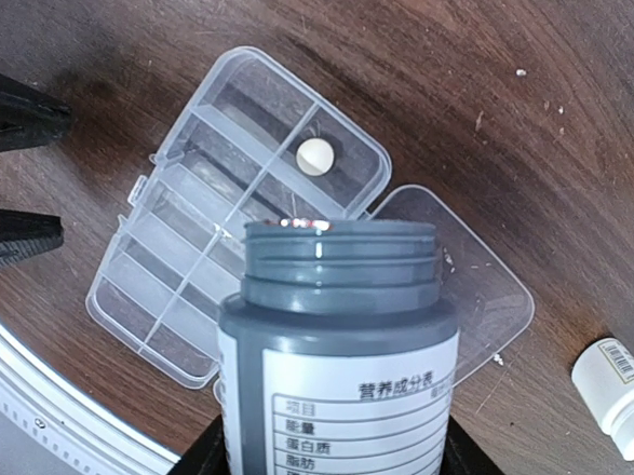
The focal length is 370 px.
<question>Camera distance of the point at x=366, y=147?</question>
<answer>12.1 centimeters.</answer>
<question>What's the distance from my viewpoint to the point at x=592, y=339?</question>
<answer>14.4 centimeters.</answer>
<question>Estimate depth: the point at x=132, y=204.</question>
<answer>13.6 centimeters.</answer>
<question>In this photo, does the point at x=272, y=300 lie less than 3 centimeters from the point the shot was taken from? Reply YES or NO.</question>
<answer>NO.</answer>
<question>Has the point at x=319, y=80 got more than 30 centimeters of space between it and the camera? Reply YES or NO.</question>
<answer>NO.</answer>
